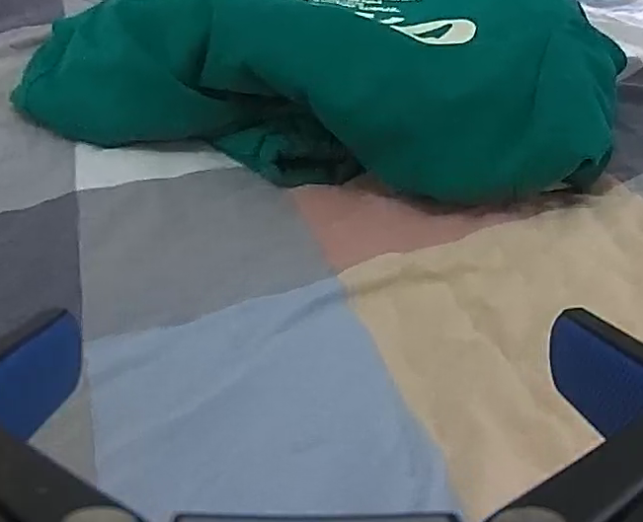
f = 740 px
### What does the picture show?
A bunched-up green garment with a pale print lies on a multicoloured patchwork-patterned cloth, with a gripper's blue-padded fingers at the lower edges.

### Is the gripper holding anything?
No, it's empty.

### What is the direct line distance between the point at x=305, y=402 and the sweatshirt at x=345, y=94? (in inches) No need to be exact. Answer in JSON.
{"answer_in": 10}

